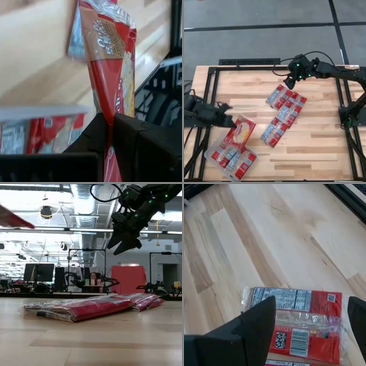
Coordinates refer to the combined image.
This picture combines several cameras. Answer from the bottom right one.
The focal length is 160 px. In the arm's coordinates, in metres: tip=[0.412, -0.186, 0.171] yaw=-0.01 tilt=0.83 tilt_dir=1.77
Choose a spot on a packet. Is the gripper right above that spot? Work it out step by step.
Packet: at (295, 316)
Spot straight below the gripper: (326, 332)
Gap right in the picture ~ -0.047 m
Gap up in the picture ~ 0.027 m
Picture right, in the arm's axes = (cos(yaw), sin(yaw)) = (cos(-0.01), sin(-0.01)) = (1.000, -0.010)
Picture up, in the arm's axes = (-sin(yaw), cos(yaw)) = (0.010, 1.000)
Move = gap right * picture right + gap up * picture up = -0.047 * (1.000, -0.010) + 0.027 * (0.010, 1.000) = (-0.047, 0.027) m
New position = tip + move = (0.412, -0.186) + (-0.047, 0.027) = (0.365, -0.159) m
Length of the move = sqrt((-0.047)**2 + 0.027**2) = 0.054 m
Lined up (within 0.02 m)? 0.054 >= 0.02, so no
